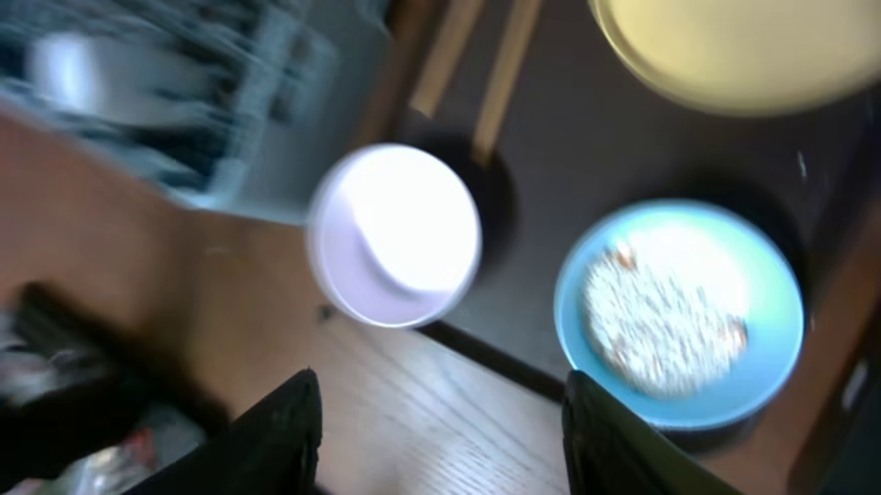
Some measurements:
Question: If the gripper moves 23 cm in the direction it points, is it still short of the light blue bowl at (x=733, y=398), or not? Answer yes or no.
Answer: no

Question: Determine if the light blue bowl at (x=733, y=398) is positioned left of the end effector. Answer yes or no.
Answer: no

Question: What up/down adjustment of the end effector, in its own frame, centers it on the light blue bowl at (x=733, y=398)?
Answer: 10.6 cm down

